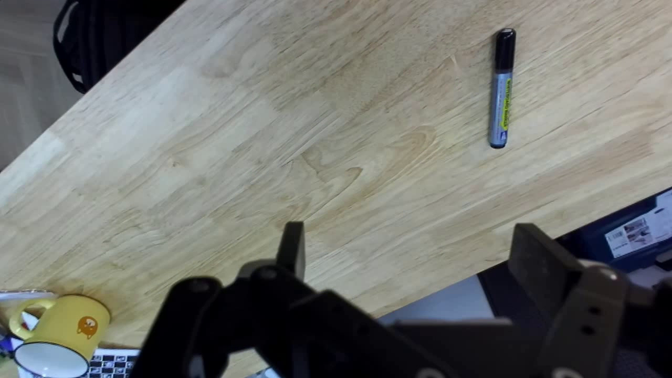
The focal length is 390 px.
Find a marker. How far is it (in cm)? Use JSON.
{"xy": [505, 45], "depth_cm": 37.0}
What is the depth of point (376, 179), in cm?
47.7
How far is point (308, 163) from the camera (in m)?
0.459
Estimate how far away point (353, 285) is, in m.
0.594
